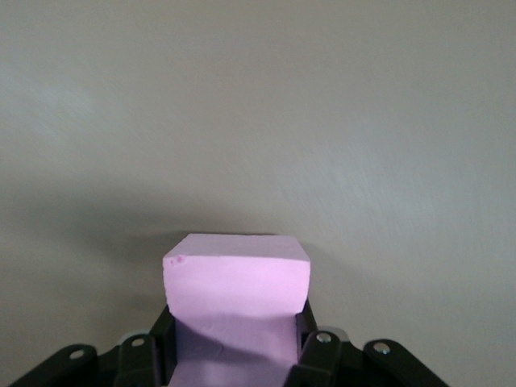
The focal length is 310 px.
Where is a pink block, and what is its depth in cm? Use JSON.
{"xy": [237, 288], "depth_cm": 13.4}
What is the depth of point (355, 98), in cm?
21.3
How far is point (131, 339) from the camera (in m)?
0.11
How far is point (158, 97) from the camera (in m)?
0.21
